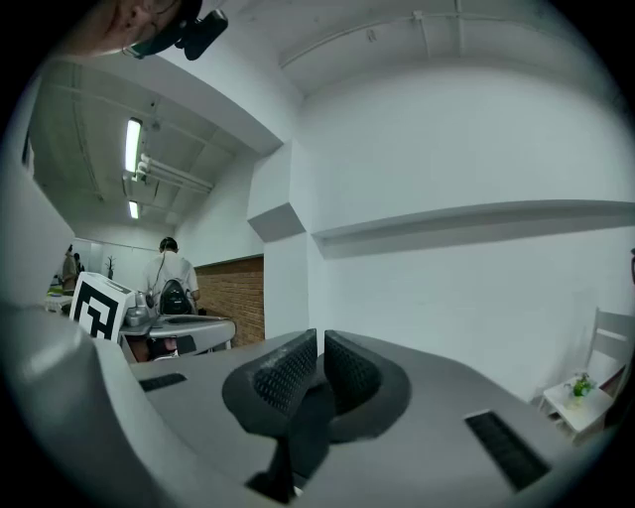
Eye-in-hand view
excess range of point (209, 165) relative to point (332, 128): 136 cm
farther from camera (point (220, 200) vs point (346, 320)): point (220, 200)
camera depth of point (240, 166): 207 cm
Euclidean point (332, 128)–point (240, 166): 173 cm
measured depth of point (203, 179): 277 cm
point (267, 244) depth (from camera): 125 cm
